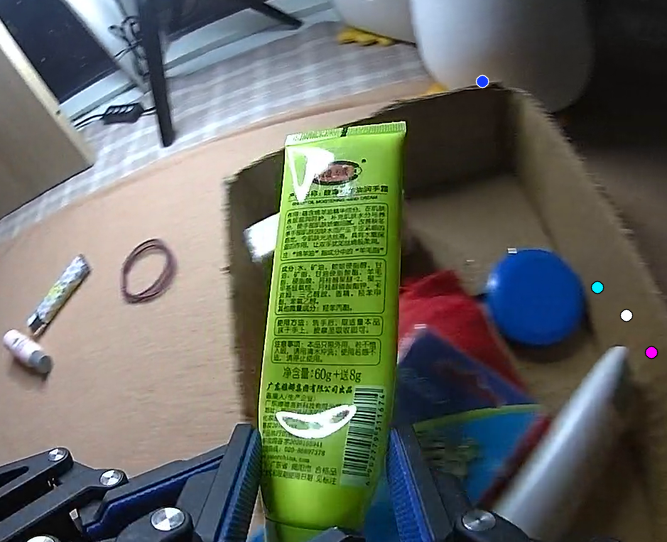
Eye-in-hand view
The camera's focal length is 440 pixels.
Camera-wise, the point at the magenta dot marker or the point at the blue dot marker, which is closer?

The point at the magenta dot marker

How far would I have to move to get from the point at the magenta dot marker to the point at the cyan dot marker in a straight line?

~5 cm

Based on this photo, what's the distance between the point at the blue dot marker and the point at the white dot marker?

~16 cm

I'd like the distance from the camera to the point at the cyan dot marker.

~18 cm

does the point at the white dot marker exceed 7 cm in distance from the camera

Yes

